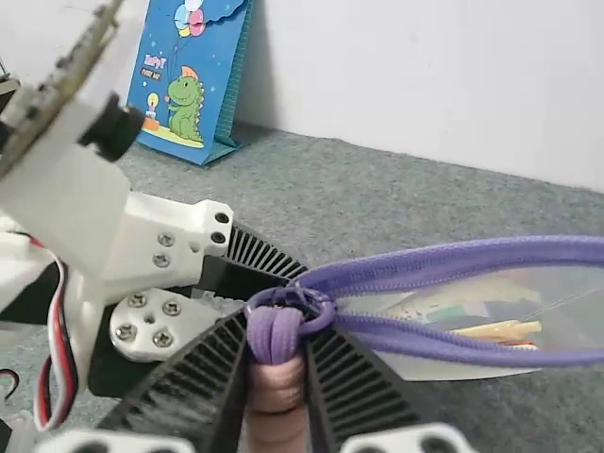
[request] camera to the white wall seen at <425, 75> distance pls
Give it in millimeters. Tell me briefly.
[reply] Measured from the camera, the white wall seen at <425, 75> is 517 millimeters away.
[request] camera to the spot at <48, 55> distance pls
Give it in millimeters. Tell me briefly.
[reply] Measured from the camera, the spot at <48, 55> is 923 millimeters away.
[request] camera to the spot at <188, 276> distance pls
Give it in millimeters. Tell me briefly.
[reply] Measured from the camera, the spot at <188, 276> is 152 millimeters away.
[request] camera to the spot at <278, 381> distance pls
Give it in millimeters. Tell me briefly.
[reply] Measured from the camera, the spot at <278, 381> is 103 millimeters away.
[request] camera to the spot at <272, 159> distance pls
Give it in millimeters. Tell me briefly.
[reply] Measured from the camera, the spot at <272, 159> is 607 millimeters away.
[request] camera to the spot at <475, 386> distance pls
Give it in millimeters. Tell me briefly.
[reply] Measured from the camera, the spot at <475, 386> is 302 millimeters away.
